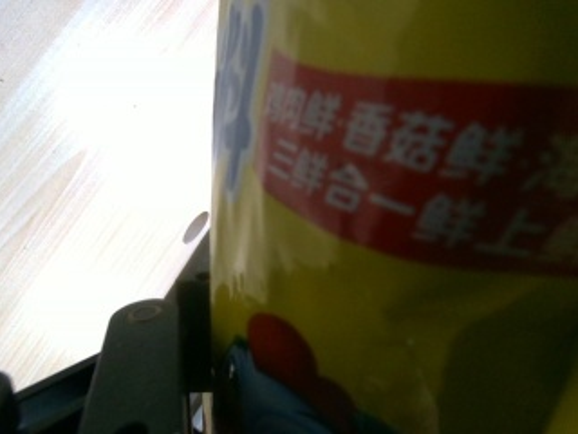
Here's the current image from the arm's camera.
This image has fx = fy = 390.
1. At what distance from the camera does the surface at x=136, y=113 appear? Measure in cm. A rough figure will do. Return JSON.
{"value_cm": 29}
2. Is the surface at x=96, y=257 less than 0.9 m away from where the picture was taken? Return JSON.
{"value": true}
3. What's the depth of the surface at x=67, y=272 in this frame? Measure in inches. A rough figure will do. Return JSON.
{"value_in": 13}
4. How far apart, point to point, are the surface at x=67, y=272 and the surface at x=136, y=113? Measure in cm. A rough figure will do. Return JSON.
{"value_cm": 15}
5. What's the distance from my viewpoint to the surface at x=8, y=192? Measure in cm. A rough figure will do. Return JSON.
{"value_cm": 23}
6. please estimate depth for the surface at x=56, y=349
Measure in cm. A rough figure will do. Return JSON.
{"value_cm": 39}
